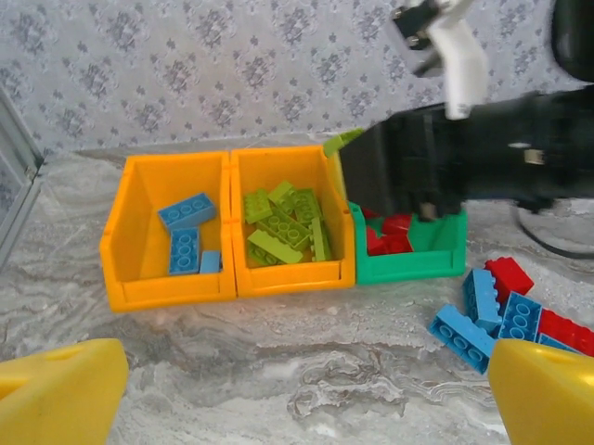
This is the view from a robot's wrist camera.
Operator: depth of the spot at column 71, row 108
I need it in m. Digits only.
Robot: 0.543
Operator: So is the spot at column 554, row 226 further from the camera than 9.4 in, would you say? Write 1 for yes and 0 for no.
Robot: 1
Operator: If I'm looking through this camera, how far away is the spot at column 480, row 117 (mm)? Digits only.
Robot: 196
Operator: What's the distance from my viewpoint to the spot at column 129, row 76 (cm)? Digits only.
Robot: 52.6
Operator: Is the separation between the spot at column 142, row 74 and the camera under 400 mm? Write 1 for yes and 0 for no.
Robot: 0
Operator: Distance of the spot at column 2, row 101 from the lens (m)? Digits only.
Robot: 0.509
